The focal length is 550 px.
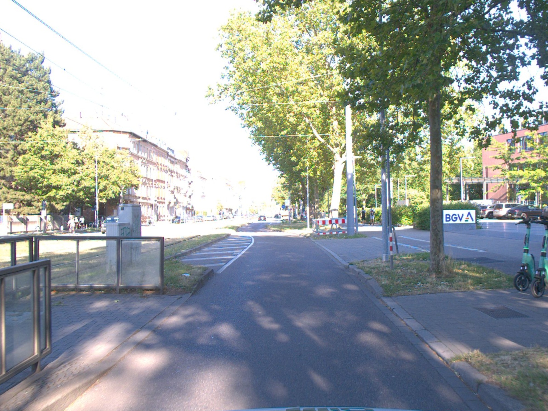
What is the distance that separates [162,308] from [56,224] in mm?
65239

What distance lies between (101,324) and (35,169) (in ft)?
170

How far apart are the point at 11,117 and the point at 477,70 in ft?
195

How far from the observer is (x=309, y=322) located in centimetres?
728

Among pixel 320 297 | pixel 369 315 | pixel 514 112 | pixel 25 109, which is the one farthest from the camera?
pixel 25 109

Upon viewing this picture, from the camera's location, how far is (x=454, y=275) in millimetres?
11116

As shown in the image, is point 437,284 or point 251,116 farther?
point 251,116

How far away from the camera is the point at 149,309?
8.25 metres

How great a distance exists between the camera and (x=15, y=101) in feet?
204

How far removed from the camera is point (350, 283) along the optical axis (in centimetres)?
1108

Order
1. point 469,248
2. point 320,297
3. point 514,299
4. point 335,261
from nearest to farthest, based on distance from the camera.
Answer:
point 514,299 < point 320,297 < point 335,261 < point 469,248

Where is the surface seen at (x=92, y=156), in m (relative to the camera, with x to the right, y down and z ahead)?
(-22.71, -5.88, 70.57)

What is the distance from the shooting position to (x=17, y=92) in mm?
63674

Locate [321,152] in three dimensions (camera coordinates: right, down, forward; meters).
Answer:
(3.80, -4.08, 44.38)

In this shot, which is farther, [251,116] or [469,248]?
[251,116]

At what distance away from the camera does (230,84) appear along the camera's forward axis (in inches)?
1406

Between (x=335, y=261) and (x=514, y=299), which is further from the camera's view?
(x=335, y=261)

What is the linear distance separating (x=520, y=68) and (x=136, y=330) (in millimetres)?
9939

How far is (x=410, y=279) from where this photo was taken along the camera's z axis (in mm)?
10404

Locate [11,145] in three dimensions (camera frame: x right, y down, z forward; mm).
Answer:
(-28974, -6385, 62564)

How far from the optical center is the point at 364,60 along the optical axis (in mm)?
10449

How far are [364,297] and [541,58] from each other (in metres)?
5.35

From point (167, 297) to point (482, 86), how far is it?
8746 millimetres
